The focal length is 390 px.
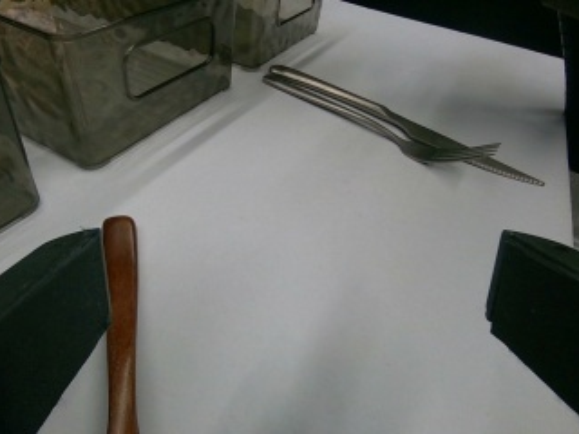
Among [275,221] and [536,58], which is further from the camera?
[536,58]

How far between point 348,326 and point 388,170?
128 millimetres

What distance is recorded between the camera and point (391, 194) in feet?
0.832

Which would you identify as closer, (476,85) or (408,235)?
(408,235)

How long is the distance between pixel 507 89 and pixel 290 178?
282 mm

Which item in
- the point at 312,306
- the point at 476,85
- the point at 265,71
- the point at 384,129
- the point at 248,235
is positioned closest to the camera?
the point at 312,306

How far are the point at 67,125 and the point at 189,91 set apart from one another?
0.091m

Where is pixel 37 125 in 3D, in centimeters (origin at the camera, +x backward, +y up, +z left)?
(-21.7, 5.3, 14.7)

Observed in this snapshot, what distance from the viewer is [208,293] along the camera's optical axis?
7.04 inches

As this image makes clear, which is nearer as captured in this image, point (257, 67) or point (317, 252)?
point (317, 252)

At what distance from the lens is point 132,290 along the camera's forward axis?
0.166m

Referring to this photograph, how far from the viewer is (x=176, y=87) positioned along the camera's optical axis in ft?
0.839

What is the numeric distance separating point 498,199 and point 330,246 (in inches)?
5.16

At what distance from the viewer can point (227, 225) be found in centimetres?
21.1

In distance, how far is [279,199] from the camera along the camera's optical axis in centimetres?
23.2

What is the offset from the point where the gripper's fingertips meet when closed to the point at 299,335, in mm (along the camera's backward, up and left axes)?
(-58, -44, -2)

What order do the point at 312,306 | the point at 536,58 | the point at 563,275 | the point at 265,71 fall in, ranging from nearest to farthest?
the point at 563,275 → the point at 312,306 → the point at 265,71 → the point at 536,58

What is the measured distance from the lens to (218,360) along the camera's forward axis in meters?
0.157

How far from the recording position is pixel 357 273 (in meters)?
0.202

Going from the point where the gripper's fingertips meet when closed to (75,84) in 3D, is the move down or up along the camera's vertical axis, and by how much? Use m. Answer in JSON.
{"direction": "up", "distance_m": 0.073}

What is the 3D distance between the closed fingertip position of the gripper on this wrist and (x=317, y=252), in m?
0.096

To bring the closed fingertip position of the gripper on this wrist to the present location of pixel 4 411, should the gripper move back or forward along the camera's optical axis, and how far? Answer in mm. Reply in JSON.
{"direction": "back", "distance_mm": 61}

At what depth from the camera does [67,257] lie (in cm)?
6.7

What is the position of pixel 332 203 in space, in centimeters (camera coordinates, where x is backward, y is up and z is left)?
(-23.8, 0.8, -2.5)

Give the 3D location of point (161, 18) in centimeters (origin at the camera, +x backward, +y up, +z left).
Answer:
(-21.5, 11.1, 7.2)

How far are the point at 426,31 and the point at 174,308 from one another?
47.2 centimetres

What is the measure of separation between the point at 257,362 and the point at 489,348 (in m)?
0.107
